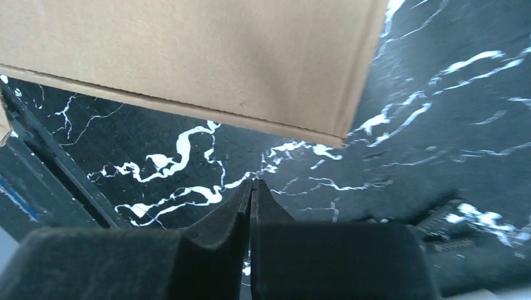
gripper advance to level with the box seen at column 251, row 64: 2.0 cm
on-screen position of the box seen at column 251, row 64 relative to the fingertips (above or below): above
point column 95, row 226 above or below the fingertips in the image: below
